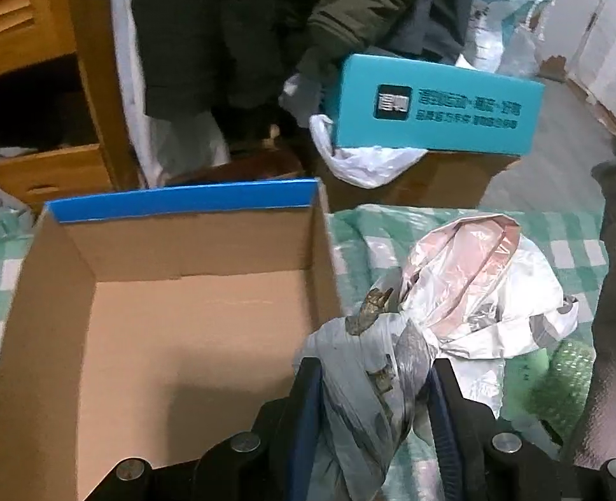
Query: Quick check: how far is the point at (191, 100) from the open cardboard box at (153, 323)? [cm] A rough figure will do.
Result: Looks like 34 centimeters.
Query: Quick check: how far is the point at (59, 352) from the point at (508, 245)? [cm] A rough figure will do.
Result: Looks like 32 centimeters.
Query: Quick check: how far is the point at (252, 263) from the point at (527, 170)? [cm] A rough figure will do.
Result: Looks like 106 centimeters.
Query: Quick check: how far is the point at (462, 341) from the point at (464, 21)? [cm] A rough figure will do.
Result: Looks like 52 centimeters.
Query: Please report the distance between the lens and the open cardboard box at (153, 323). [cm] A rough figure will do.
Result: Looks like 32 centimeters.
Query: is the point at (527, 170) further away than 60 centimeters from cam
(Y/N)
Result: Y
